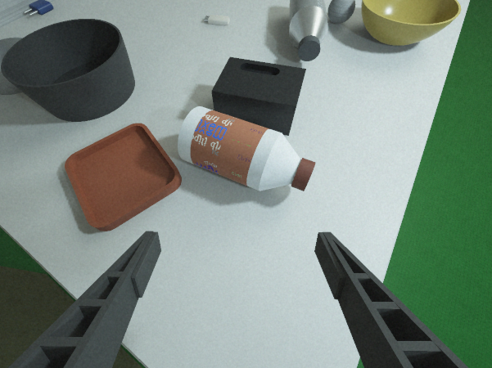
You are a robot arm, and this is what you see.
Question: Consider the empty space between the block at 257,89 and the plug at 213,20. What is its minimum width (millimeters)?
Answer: 170

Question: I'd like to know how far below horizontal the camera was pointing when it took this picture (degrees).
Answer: 61

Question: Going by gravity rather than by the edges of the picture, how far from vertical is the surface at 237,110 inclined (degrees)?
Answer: 0

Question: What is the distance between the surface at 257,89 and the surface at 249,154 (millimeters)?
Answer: 98

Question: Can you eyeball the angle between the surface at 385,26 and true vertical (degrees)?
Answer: 20

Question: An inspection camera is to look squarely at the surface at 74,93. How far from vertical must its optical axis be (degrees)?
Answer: 83

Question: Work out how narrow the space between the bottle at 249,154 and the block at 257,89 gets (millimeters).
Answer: 23

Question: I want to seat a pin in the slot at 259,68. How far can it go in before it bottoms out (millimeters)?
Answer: 7

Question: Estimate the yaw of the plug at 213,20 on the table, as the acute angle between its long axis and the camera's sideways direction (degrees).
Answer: 14

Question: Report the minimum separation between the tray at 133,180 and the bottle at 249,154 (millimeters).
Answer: 11

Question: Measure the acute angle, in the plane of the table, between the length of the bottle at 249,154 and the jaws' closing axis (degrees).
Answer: 26

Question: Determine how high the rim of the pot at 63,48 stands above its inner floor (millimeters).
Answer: 57

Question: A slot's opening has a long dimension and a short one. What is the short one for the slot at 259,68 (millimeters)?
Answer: 15

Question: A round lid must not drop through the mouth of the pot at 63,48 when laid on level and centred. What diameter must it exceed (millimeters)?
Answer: 140

